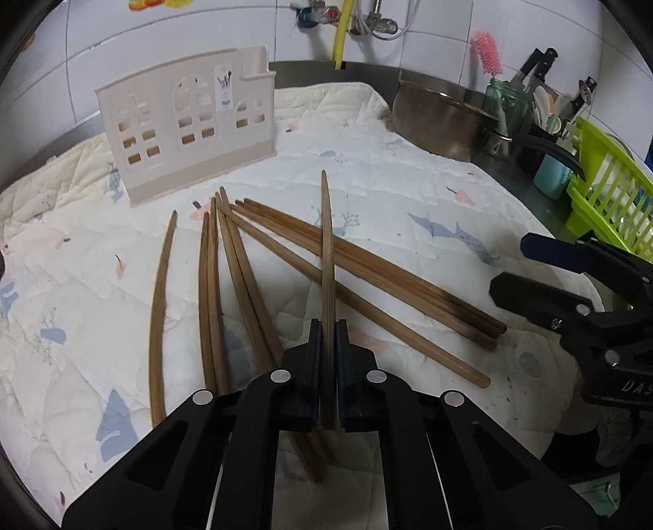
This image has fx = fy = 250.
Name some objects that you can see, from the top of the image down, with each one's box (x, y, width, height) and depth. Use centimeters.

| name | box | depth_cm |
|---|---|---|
| green glass jar | [482, 78, 51, 80] | 33.8 |
| metal saucepan | [393, 80, 105, 82] | 29.6 |

